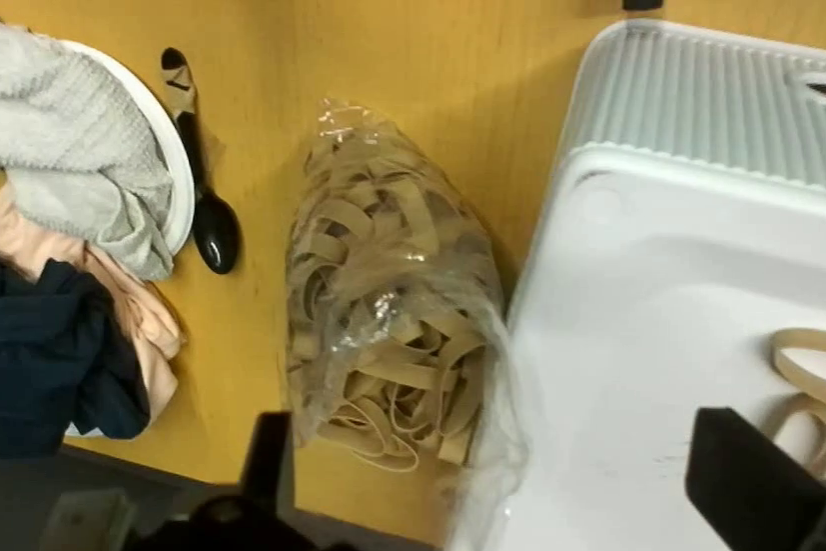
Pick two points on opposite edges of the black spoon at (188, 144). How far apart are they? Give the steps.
Physical span ≈ 14.5 cm
Edges: (161, 61), (229, 270)
Span in pixels = √((229 - 161)² + (270 - 61)²) = 220 px
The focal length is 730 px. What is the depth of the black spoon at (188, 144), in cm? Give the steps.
Distance from the camera = focal length × physical span / span in pixels = 730 × 14.5 / 220 = 48.1 cm
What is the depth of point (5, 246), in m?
0.564
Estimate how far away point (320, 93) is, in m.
0.452
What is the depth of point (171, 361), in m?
0.643
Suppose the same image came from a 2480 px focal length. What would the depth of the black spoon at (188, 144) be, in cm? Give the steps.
Distance from the camera = focal length × physical span / span in pixels = 2480 × 14.5 / 220 = 163.5 cm
